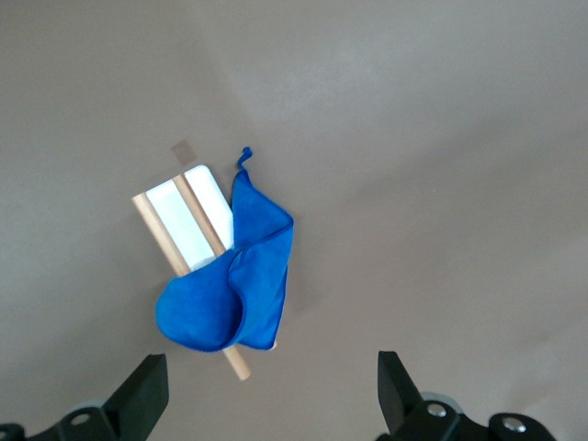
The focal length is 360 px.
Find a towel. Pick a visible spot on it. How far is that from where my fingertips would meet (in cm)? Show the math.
Where the fingertips would meet: at (274, 359), depth ≈ 16.4 cm
Towel: at (227, 303), depth ≈ 39.4 cm
Forward = object depth − fingertip depth = 39.4 − 16.4 = 23.0 cm
Right of the fingertips ≈ -6.7 cm
Down from the fingertips ≈ 2.6 cm
Straight-line distance = √(forward² + right² + down²) = √(23.0² + (-6.7)² + 2.6²) = 24.1 cm
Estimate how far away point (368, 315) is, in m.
0.576
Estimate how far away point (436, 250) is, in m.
0.584
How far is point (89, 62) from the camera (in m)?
0.443
